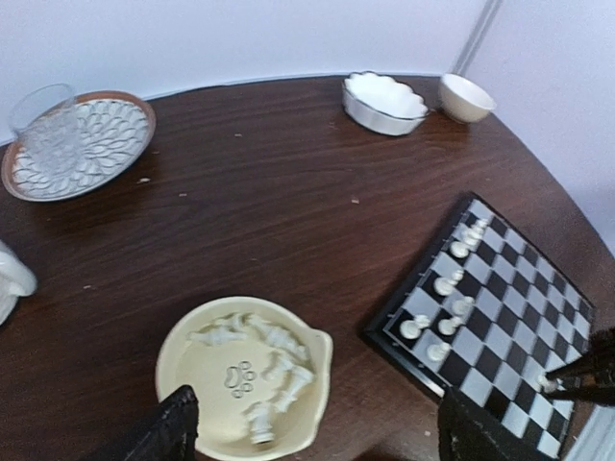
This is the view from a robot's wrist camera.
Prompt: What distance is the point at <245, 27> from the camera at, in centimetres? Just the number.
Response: 42.9

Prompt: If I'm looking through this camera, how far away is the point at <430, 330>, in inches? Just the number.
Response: 11.4

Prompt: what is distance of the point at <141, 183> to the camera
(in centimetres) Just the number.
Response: 33.4

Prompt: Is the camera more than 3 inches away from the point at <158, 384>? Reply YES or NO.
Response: YES

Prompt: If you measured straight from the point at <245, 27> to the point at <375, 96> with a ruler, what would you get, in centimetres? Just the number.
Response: 24.6

